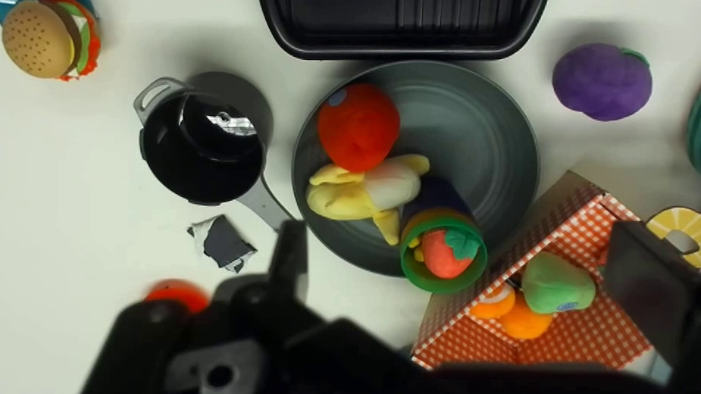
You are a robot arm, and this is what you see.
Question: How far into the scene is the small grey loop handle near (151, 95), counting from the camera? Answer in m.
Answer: ~0.499 meters

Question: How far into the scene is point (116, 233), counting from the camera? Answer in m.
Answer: ~0.661 meters

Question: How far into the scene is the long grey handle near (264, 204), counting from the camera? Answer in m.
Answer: ~0.541 meters

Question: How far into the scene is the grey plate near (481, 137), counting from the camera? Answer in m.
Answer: ~0.567 meters

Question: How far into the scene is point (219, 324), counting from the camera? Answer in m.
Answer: ~0.114 meters

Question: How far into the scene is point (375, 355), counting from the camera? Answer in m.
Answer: ~0.092 meters

